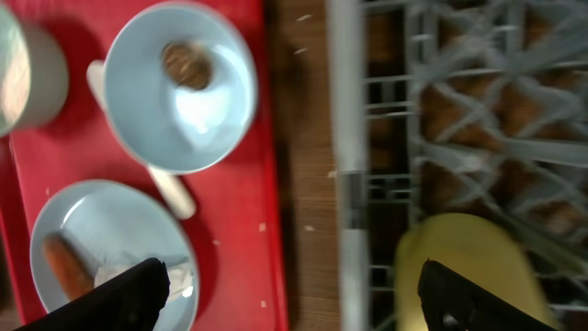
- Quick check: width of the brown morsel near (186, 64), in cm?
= 3.5
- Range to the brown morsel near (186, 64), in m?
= 0.225
